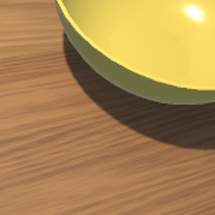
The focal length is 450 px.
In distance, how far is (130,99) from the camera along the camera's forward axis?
33.6 cm

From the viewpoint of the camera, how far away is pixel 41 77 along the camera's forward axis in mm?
328

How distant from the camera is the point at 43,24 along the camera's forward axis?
0.367m

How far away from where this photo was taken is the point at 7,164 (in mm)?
275
